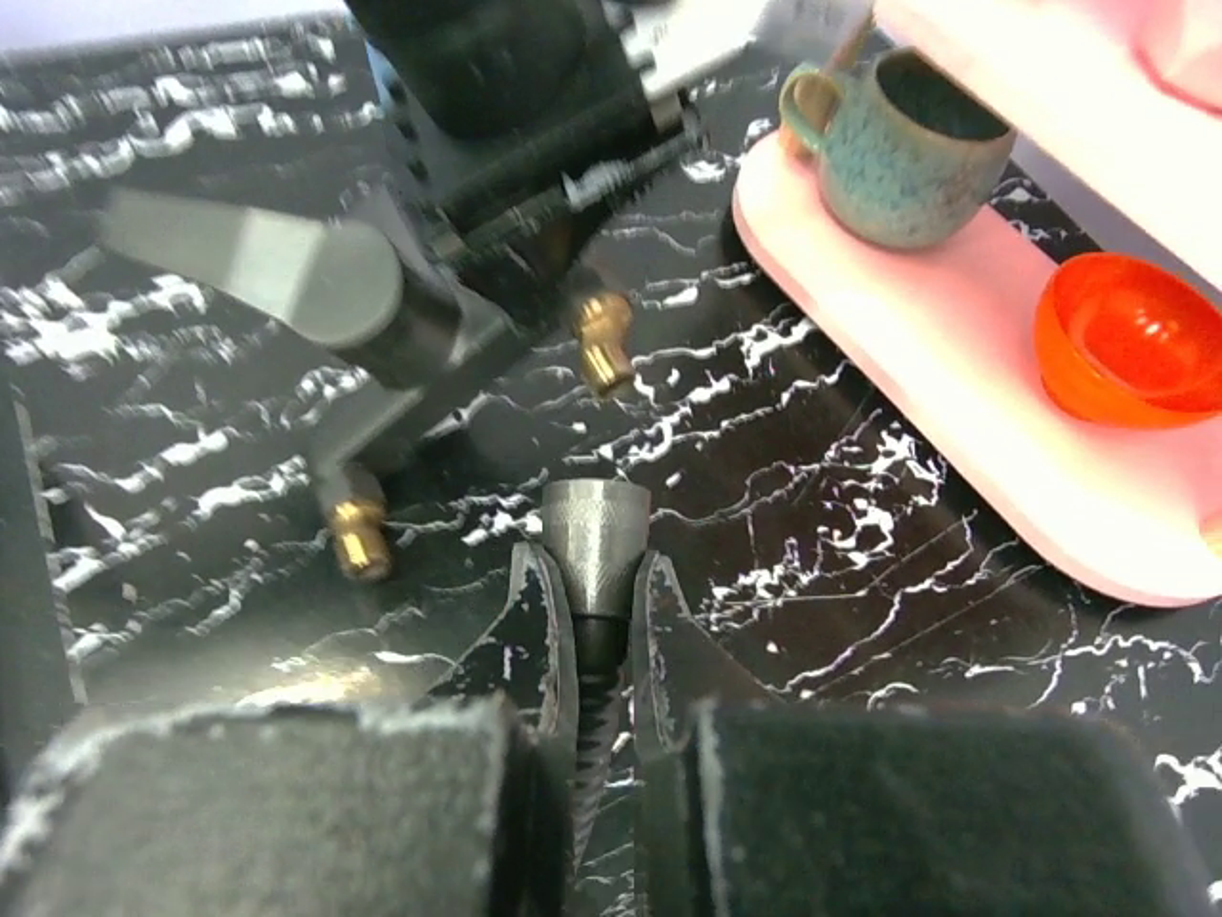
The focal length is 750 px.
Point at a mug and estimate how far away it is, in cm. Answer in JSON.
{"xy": [898, 144], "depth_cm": 41.5}
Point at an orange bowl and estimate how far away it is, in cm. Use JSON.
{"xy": [1127, 344], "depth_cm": 42.0}
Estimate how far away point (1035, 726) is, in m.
0.033
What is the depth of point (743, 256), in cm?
50.0
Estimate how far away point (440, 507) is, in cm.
37.9
